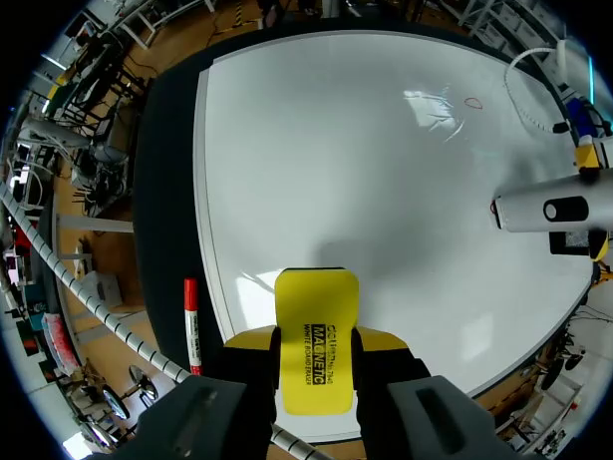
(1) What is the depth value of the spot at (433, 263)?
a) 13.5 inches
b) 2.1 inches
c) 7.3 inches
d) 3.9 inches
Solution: c) 7.3 inches
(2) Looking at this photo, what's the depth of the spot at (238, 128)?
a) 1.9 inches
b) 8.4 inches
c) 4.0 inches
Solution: b) 8.4 inches
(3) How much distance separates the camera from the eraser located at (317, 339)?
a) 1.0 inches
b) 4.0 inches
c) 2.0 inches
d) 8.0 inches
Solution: b) 4.0 inches
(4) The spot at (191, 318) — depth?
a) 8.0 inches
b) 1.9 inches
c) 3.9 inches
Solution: a) 8.0 inches
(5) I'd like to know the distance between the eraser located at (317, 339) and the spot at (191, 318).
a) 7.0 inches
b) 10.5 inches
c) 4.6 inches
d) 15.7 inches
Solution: a) 7.0 inches
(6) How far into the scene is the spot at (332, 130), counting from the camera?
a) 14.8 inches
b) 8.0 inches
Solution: b) 8.0 inches
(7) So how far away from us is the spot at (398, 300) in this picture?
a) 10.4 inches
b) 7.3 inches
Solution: b) 7.3 inches
